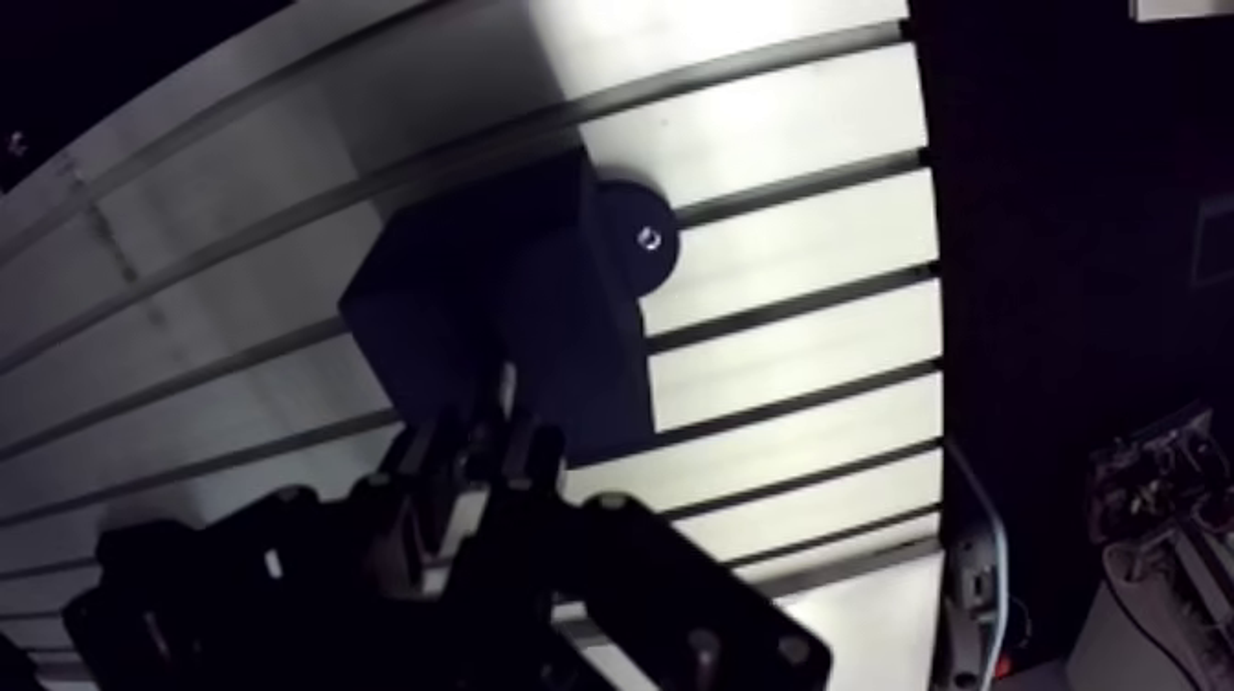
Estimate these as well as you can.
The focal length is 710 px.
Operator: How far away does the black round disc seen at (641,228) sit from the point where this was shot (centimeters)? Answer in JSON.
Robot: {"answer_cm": 24.3}
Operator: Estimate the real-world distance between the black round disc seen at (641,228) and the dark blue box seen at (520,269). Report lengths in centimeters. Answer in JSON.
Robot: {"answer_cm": 6.6}
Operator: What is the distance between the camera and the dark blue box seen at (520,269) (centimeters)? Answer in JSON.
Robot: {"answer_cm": 19.2}
